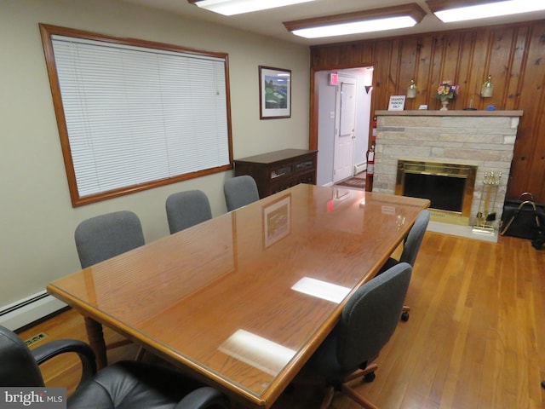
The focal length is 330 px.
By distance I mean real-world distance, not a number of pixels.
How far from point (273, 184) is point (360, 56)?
2475 mm

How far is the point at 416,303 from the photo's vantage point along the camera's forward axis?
254cm

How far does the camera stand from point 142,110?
2.94m

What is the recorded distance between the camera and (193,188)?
354 cm

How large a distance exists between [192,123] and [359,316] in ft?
9.25

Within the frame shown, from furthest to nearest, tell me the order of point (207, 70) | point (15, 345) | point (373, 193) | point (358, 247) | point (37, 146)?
point (207, 70)
point (373, 193)
point (37, 146)
point (358, 247)
point (15, 345)

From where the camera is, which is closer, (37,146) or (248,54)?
(37,146)

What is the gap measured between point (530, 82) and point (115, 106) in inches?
177

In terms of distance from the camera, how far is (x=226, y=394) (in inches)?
37.1

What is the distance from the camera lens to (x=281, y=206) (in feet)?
8.09

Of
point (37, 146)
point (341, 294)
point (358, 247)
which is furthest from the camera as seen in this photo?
point (37, 146)

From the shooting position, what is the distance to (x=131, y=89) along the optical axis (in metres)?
2.82

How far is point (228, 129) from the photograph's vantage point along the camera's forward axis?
3826 millimetres

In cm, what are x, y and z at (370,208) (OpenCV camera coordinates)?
(73, 3, 241)

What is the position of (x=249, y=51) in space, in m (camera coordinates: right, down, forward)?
(-0.28, -1.88, 4.00)

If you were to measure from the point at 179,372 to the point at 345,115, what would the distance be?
582 centimetres

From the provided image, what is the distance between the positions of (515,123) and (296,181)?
2.56 meters

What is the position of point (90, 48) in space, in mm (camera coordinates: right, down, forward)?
(-1393, -1197, 2496)

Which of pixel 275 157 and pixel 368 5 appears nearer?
pixel 368 5

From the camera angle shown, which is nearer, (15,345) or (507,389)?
(15,345)

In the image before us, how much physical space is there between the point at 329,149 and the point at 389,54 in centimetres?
189

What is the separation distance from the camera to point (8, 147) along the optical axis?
7.05 feet

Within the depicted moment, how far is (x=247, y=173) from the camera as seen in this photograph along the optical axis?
3.88m
